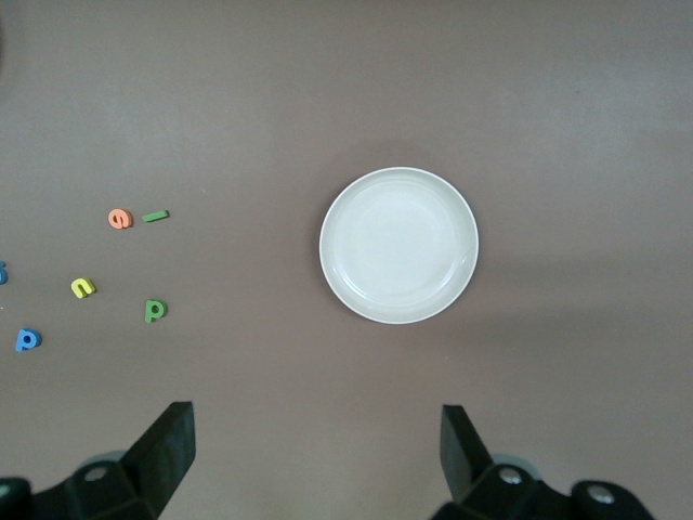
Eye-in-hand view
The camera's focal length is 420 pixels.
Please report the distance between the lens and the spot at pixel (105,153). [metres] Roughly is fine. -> Depth: 0.53 metres.
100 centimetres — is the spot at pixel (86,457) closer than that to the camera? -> yep
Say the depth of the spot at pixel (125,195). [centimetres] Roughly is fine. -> About 54 centimetres.
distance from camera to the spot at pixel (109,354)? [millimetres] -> It's 582 millimetres away.
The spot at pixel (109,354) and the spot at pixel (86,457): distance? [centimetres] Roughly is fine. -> Roughly 17 centimetres.
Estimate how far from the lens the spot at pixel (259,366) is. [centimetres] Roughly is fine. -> Looks like 58 centimetres.
